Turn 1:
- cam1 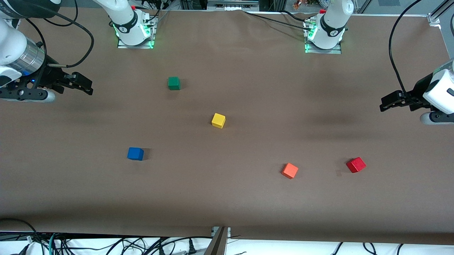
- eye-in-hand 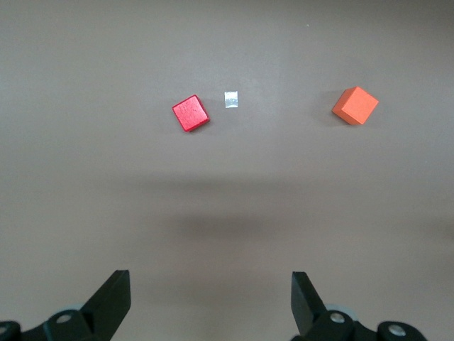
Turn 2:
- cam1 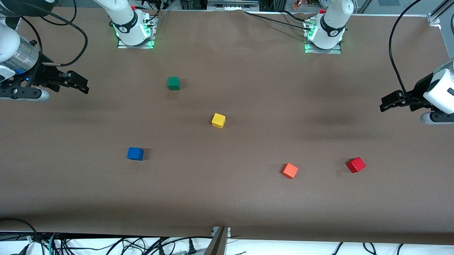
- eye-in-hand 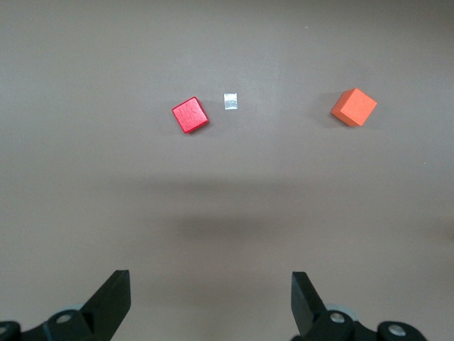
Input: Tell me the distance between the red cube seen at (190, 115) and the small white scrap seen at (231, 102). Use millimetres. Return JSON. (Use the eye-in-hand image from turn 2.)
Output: {"result_mm": 91}
